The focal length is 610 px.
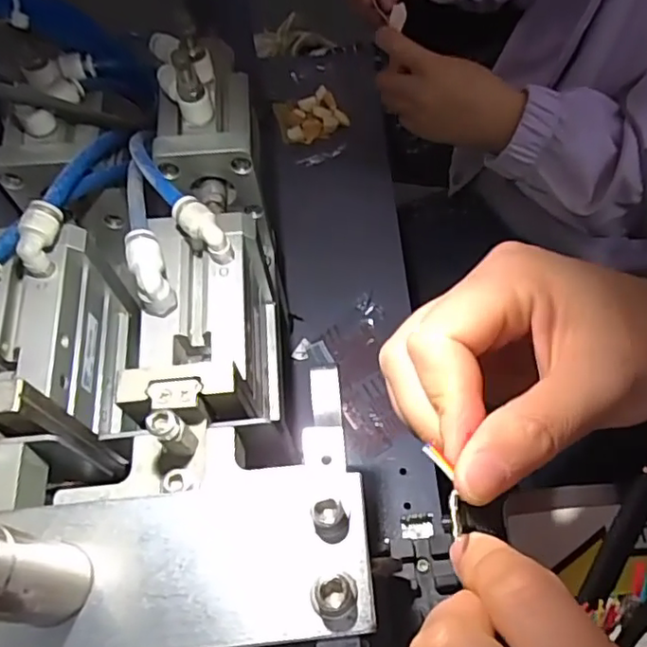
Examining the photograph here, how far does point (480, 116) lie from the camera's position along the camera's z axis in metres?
0.406

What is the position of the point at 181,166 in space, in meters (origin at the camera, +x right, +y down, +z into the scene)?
(-0.064, -0.072, 0.297)

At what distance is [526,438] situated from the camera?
6.17 inches

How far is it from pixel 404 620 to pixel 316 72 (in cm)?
45.2

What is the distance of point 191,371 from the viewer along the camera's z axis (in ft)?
0.687

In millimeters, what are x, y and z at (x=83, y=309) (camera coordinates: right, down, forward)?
(-101, -5, 275)

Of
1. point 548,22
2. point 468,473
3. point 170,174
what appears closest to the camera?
point 468,473

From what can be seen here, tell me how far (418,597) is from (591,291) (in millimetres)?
124

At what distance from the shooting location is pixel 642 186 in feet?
1.264

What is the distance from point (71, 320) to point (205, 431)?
0.275 ft

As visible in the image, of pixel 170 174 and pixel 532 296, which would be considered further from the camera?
pixel 170 174

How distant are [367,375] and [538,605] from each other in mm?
275

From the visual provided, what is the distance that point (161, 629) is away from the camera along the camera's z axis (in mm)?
145

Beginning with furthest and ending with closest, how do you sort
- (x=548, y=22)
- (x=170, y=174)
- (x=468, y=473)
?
(x=548, y=22), (x=170, y=174), (x=468, y=473)

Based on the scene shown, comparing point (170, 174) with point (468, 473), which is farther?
point (170, 174)

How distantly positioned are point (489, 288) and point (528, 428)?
0.043 metres

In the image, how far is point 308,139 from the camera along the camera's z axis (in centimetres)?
50.4

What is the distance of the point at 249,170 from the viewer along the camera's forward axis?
30.0 centimetres

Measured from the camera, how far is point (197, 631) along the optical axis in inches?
5.70

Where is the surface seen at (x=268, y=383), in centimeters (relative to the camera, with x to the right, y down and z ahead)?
(-2.4, 2.9, 28.5)

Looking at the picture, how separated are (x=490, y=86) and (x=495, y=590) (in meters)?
0.353

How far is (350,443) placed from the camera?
375 mm
